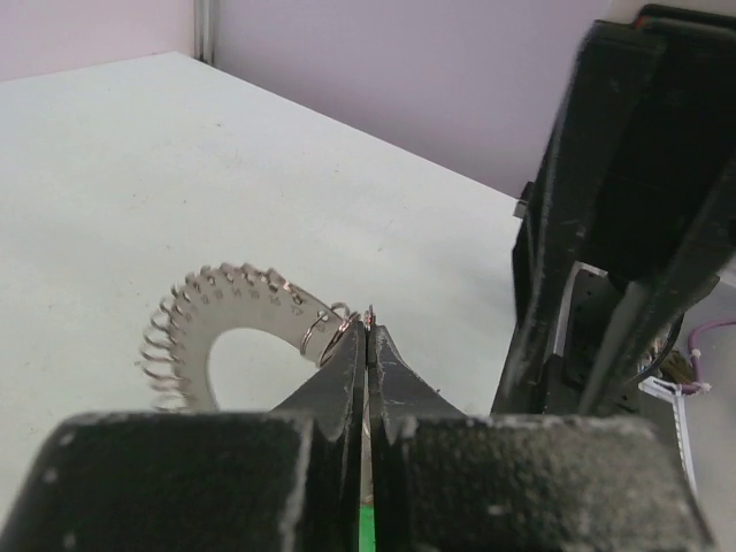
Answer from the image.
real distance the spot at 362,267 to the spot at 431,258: 9.0 centimeters
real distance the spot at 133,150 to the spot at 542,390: 52.1 centimeters
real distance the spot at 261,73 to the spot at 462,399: 72.6 centimeters
